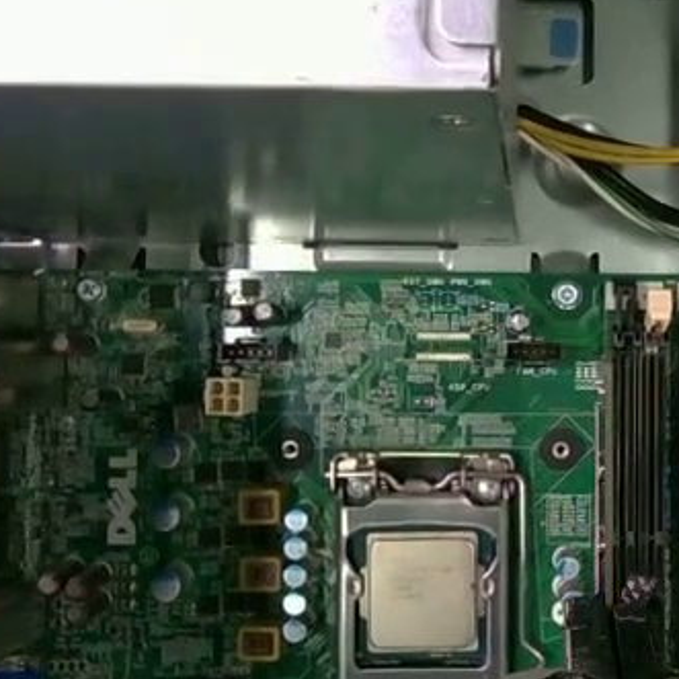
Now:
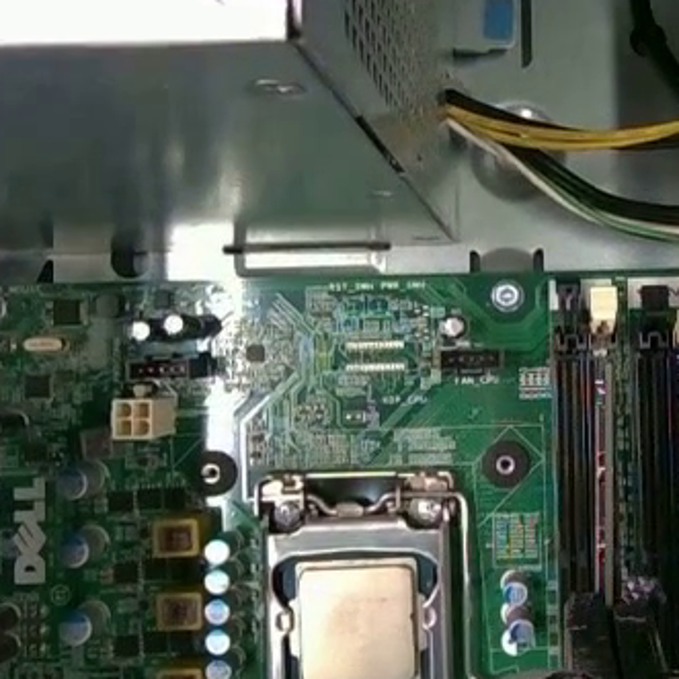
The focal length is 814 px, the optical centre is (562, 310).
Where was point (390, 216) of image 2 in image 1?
[467, 219]
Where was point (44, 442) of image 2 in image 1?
[137, 415]
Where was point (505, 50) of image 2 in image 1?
[568, 67]
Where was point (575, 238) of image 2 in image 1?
[628, 244]
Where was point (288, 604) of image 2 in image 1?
[359, 570]
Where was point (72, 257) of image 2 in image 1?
[163, 246]
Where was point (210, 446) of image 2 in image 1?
[290, 423]
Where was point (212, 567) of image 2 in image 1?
[291, 534]
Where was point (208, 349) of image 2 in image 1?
[289, 335]
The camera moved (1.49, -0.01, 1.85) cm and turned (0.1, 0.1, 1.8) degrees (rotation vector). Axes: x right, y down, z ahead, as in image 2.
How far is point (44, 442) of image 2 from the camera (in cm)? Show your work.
Same point in image 1: (137, 415)
Lens distortion: too large to triangulate
Depth: about 20.6 cm
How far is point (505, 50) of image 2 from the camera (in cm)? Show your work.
Same point in image 1: (568, 67)
Lens distortion: small
With the camera's turn undone = (568, 67) rotated by (-0.1, -0.1, -1.8) degrees = (559, 69)
Shift in x = 559 - 505 = 54 px
Pixels from centre = 559 - 562 = -3 px
Depth = (focal length * move right - pixels from centre * move ahead) / shift = (814 * 1.49 - (-3) * 1.85) / 54 = (1212.86 - (-5.55)) / 54 = 1218.41 / 54 = 22.6 cm
